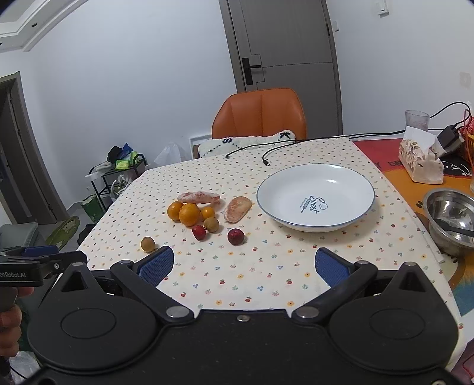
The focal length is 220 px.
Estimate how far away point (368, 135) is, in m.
0.626
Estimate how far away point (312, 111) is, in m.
1.751
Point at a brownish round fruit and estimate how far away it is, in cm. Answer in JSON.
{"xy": [173, 210], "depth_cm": 41.2}
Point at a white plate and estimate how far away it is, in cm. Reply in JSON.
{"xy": [311, 198], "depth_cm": 40.1}
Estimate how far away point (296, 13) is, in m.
1.311
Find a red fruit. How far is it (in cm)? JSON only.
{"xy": [198, 230], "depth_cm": 35.8}
